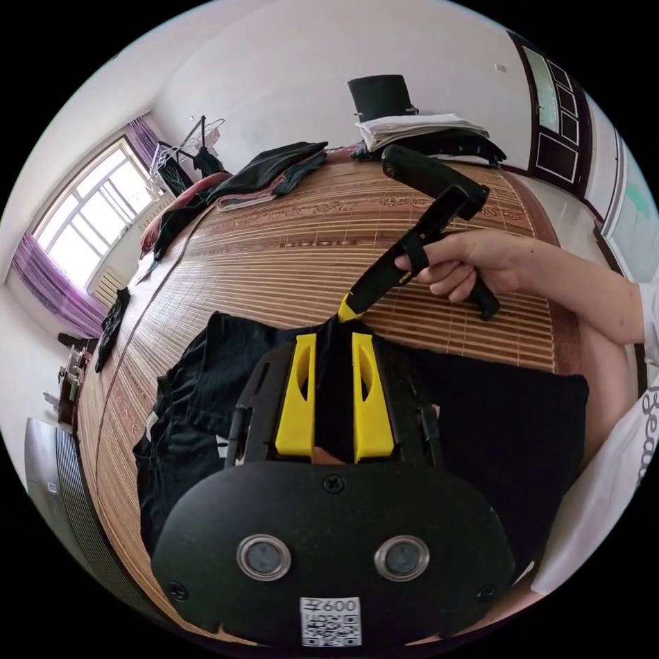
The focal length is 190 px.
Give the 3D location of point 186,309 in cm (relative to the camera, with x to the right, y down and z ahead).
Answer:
(-43.9, -6.6, 50.9)

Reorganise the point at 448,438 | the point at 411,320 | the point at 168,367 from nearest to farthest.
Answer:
the point at 448,438
the point at 411,320
the point at 168,367

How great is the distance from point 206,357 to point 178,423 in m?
0.161

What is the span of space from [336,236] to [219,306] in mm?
337

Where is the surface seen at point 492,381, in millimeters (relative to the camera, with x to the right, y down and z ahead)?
(207, 64, 192)

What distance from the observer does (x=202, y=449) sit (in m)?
0.276

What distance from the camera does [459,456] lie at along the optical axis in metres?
0.166

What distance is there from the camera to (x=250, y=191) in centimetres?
57.4

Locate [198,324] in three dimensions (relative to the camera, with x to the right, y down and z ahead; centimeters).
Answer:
(-34.5, -1.6, 45.2)

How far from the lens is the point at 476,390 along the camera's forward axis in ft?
0.638

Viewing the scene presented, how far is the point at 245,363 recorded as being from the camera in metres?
0.340

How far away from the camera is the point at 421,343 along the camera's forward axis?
26.8 centimetres

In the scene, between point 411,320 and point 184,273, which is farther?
point 184,273

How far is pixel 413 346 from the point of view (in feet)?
0.887

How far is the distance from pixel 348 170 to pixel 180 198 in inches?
52.30

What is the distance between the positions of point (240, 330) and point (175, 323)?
1.014ft

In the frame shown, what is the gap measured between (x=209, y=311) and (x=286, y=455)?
1.686 ft

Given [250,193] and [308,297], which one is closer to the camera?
[308,297]

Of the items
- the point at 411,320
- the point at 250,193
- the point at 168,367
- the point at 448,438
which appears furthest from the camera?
the point at 250,193

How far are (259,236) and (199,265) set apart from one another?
0.936ft

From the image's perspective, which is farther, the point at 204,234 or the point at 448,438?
the point at 204,234

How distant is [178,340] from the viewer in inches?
17.78

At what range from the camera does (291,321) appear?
36.4cm
